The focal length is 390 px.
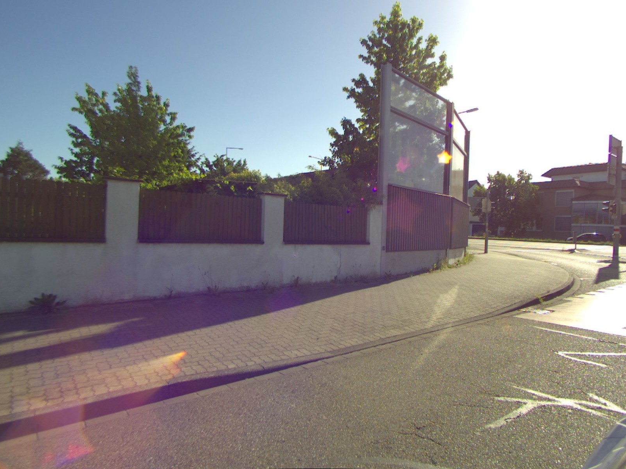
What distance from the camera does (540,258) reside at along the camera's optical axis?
1793 centimetres

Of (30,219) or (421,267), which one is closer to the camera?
(30,219)

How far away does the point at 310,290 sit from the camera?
814cm

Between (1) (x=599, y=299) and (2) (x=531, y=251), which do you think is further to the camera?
(2) (x=531, y=251)

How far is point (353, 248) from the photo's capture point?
9.68 metres

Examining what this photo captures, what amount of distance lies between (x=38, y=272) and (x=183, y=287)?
222 cm

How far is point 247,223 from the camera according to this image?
8.02 metres

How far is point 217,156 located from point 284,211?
38190mm

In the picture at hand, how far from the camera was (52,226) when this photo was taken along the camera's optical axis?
238 inches

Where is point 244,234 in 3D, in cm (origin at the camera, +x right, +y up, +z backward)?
(-141, 0, -801)

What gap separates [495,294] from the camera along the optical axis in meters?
8.53

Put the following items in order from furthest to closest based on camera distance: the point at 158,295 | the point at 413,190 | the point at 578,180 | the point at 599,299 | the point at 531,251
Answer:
the point at 578,180 > the point at 531,251 > the point at 413,190 > the point at 599,299 > the point at 158,295

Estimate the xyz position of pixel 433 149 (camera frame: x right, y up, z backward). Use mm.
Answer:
(3860, 2625, -12388)

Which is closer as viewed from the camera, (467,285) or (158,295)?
(158,295)

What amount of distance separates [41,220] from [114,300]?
161 centimetres

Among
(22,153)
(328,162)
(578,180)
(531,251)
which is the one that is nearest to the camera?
(328,162)

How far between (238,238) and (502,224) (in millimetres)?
61243

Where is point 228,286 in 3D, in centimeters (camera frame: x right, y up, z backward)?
(-166, -99, -772)

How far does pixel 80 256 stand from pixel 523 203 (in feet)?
204

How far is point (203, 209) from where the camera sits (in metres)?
7.45

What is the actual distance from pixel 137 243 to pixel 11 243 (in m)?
1.69

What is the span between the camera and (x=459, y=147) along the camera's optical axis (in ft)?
48.4

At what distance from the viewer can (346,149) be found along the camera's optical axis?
12.9 metres
